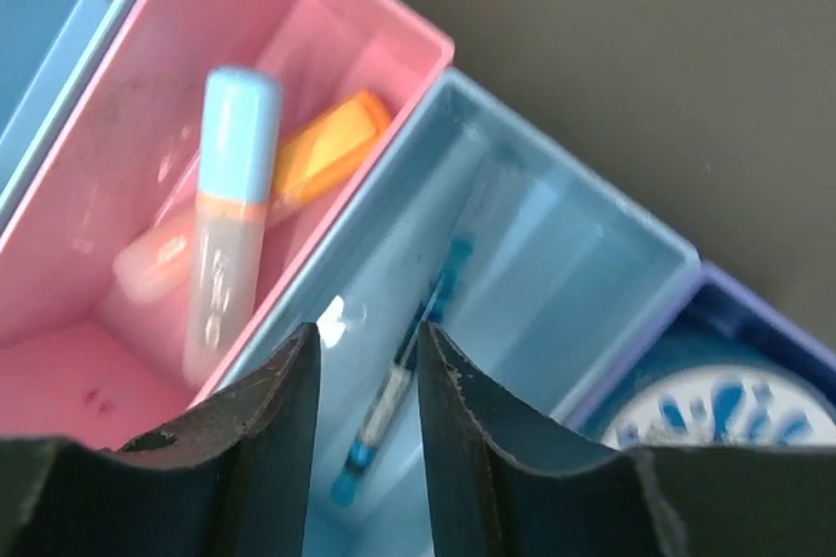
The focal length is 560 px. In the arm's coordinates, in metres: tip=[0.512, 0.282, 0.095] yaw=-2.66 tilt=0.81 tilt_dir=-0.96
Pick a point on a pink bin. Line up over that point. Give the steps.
Pink bin: at (46, 350)
Where the gripper would land: (390, 301)
Gap right in the image ≈ -0.122 m
Gap up in the image ≈ -0.017 m
Image right, in the arm's axes = (cos(yaw), sin(yaw)) = (cos(-2.66), sin(-2.66)) = (-0.886, -0.463)
Image up, in the arm's axes = (-sin(yaw), cos(yaw)) = (0.463, -0.886)
Move = gap right × image right + gap up × image up = -0.122 × (-0.886, -0.463) + (-0.017) × (0.463, -0.886) = (0.100, 0.072) m
Target = tip + move = (0.512, 0.282) + (0.100, 0.072) = (0.612, 0.354) m
Length of the move = √(0.100² + 0.072²) = 0.123 m
Lined up to begin with (within 0.02 m)? 0.123 ≥ 0.02, so no
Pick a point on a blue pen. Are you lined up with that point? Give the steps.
Blue pen: at (377, 424)
Where the gripper would land: (390, 301)
Gap right in the image ≈ -0.004 m
Gap up in the image ≈ -0.045 m
Image right, in the arm's axes = (cos(yaw), sin(yaw)) = (cos(-2.66), sin(-2.66)) = (-0.886, -0.463)
Image up, in the arm's axes = (-sin(yaw), cos(yaw)) = (0.463, -0.886)
Move = gap right × image right + gap up × image up = -0.004 × (-0.886, -0.463) + (-0.045) × (0.463, -0.886) = (-0.017, 0.042) m
Target = tip + move = (0.512, 0.282) + (-0.017, 0.042) = (0.495, 0.324) m
Length of the move = √((-0.017)² + 0.042²) = 0.045 m
Lined up (within 0.02 m)? 0.045 ≥ 0.02, so no
